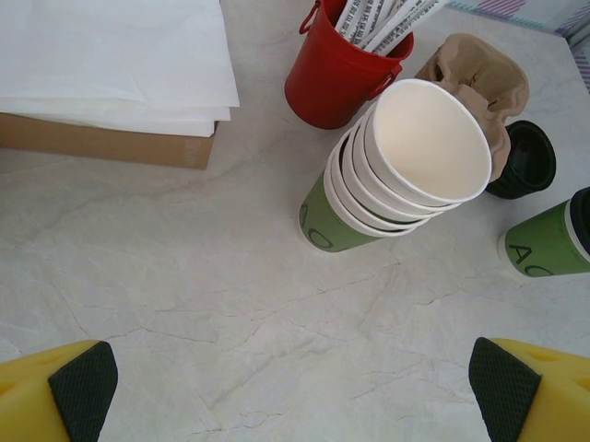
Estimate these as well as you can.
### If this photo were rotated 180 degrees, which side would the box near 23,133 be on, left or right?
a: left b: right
b

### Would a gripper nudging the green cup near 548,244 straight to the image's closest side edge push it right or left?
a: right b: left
a

